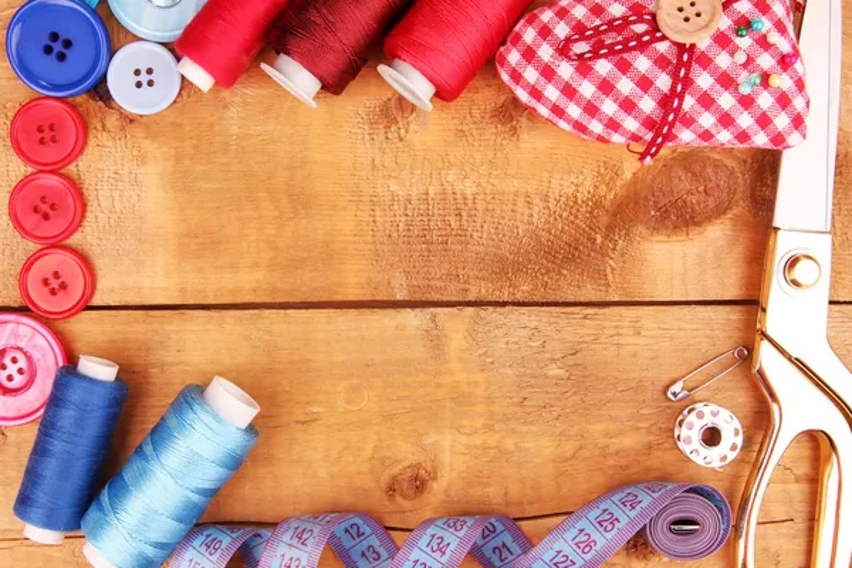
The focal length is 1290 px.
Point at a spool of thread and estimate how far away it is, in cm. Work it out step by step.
Location: (70, 449)
Edges: (37, 541), (101, 359)
Span in the image = sqrt((101 - 37)**2 + (541 - 359)**2) = 193 px
True span ~ 5.6 cm
Depth = focal length * true span / span in the image = 1290 * 5.6 / 193 = 37.4 cm
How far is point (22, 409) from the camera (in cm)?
38.6
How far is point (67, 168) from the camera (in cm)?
38.8
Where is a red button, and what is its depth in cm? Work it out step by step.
Location: (47, 134)
Edges: (12, 127), (84, 139)
Span in the image = sqrt((84 - 12)**2 + (139 - 127)**2) = 73 px
True span ~ 2.2 cm
Depth = focal length * true span / span in the image = 1290 * 2.2 / 73 = 38.9 cm
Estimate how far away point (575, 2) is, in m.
0.37
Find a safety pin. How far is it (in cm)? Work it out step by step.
Location: (685, 394)
Edges: (669, 398), (747, 350)
Span in the image = sqrt((747 - 669)**2 + (398 - 350)**2) = 92 px
True span ~ 2.8 cm
Depth = focal length * true span / span in the image = 1290 * 2.8 / 92 = 39.3 cm
